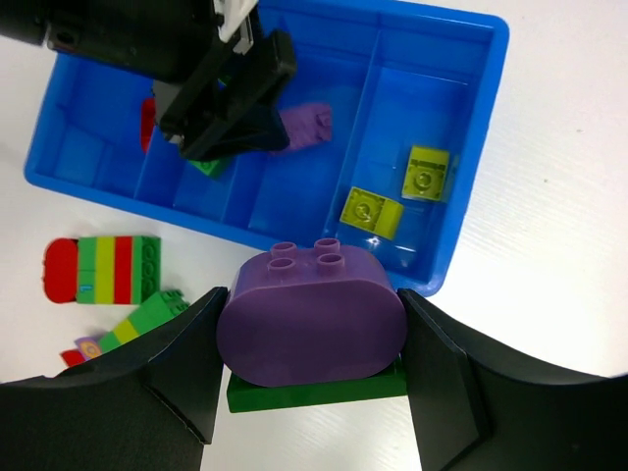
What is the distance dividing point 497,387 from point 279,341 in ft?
0.238

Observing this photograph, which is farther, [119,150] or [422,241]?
[119,150]

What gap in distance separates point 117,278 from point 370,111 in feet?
0.914

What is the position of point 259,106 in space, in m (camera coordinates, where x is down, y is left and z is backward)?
(-0.079, 0.036, -0.227)

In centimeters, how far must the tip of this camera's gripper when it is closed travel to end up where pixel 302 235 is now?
20.7

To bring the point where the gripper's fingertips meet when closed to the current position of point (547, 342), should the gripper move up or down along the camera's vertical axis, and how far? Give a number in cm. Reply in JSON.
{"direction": "down", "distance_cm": 6.4}

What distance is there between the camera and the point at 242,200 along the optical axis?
0.335 meters

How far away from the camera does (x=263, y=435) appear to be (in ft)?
1.156

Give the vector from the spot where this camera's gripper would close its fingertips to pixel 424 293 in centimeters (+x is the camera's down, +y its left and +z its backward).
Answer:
(1.4, -7.2, -10.9)

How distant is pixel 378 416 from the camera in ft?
1.104

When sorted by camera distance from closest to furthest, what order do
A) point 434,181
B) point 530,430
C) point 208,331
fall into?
point 530,430 < point 208,331 < point 434,181

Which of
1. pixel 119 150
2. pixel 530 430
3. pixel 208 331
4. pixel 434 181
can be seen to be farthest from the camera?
pixel 119 150

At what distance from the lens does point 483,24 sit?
261mm

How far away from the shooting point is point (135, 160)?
387mm

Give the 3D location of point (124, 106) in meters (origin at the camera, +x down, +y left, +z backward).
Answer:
(-0.137, 0.202, -0.391)

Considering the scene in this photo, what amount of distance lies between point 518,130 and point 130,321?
38.5 centimetres

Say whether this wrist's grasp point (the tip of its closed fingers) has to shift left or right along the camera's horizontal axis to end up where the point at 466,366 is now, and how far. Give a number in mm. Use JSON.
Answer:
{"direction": "right", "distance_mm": 32}

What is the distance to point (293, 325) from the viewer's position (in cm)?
12.1

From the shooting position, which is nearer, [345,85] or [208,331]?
[208,331]

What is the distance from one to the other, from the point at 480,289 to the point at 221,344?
26.7 cm

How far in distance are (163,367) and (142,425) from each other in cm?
1.2

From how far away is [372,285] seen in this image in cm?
11.8

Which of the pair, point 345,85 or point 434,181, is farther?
point 345,85

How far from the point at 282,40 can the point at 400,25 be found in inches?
5.72

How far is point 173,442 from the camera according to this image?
0.085 metres

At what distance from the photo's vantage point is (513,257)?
327mm

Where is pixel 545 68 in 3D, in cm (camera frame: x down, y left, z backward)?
(-15.0, -19.5, -33.2)
